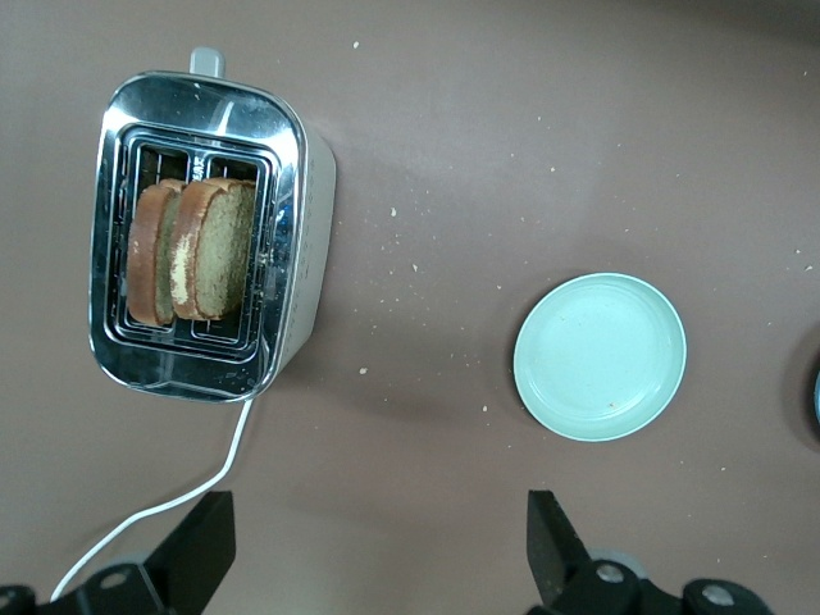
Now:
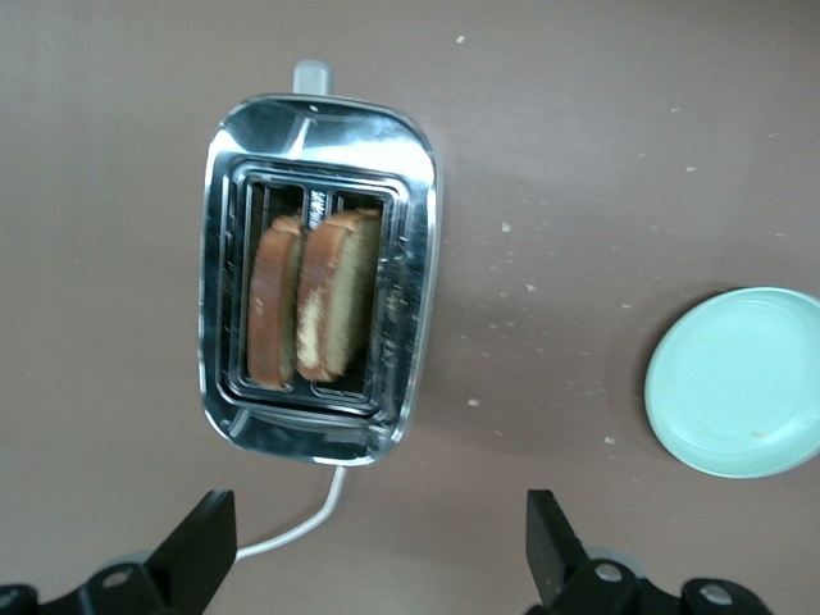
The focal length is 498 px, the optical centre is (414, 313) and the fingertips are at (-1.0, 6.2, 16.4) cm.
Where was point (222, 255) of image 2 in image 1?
[112, 209]
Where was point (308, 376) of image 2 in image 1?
[180, 312]
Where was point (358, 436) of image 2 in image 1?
[232, 376]
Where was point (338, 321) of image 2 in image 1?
[214, 270]
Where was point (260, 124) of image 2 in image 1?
[149, 96]
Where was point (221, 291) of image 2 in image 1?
[110, 241]
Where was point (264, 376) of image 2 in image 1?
[141, 311]
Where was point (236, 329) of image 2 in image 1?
[124, 276]
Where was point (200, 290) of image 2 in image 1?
[91, 239]
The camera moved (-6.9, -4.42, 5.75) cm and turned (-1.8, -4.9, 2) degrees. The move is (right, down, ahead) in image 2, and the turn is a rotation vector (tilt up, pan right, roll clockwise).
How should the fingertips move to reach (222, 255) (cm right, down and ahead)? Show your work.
Same point in image 1: (112, 209)
Lens distortion: small
Corrected for the turn = (112, 209) rotated by (1.8, 4.9, -2) degrees = (162, 207)
Shift in x = 162 - 222 = -60 px
Pixels from centre = 162 - 414 = -252 px
Depth = (focal length * move right - pixels from centre * move ahead) / shift = (498 * (-6.9) - (-252) * 5.75) / (-60) = (-3436.2 - (-1449)) / (-60) = -1987.2 / (-60) = 33.1 cm
Right of the camera = (x - centre x) * depth / focal length = (222 - 414) * 33.1 / 498 = -12.8 cm
Down from the camera = (y - centre y) * depth / focal length = (255 - 313) * 33.1 / 498 = -3.9 cm
Offset = (right, down, depth) - fingertips = (-12.8, -3.9, 33.1) - (-1.0, 6.2, 16.4) = (-11.8, -10.1, 16.7) cm
Between the fingers? no
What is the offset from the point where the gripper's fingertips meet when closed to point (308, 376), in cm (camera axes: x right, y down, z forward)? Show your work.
Same point in image 1: (180, 312)
Lens distortion: small
Corrected for the turn = (180, 312) rotated by (1.8, 4.9, -2) degrees = (230, 304)
Shift in x = 230 - 308 = -78 px
Pixels from centre = 230 - 414 = -184 px
Depth = (focal length * move right - pixels from centre * move ahead) / shift = (498 * (-6.9) - (-184) * 5.75) / (-78) = (-3436.2 - (-1058)) / (-78) = -2378.2 / (-78) = 30.5 cm
Right of the camera = (x - centre x) * depth / focal length = (308 - 414) * 30.5 / 498 = -6.5 cm
Down from the camera = (y - centre y) * depth / focal length = (376 - 313) * 30.5 / 498 = 3.9 cm
Offset = (right, down, depth) - fingertips = (-6.5, 3.9, 30.5) - (-1.0, 6.2, 16.4) = (-5.5, -2.3, 14.1) cm
Between the fingers? no
